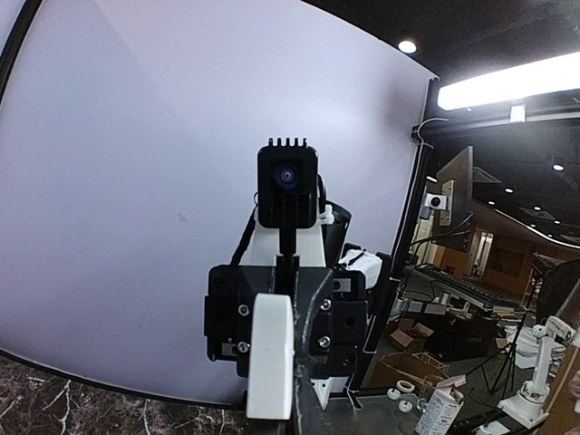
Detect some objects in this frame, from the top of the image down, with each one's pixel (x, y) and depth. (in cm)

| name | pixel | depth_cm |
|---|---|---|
| black monitor | [454, 180] | 66.1 |
| black keyboard | [489, 300] | 58.5 |
| cardboard box | [408, 337] | 299.4 |
| cardboard box | [497, 344] | 296.6 |
| cardboard box | [392, 368] | 177.0 |
| black tripod | [505, 376] | 239.3 |
| tape roll | [404, 386] | 83.0 |
| tape roll | [393, 393] | 78.2 |
| cardboard box | [446, 401] | 56.5 |
| tape roll | [404, 406] | 71.4 |

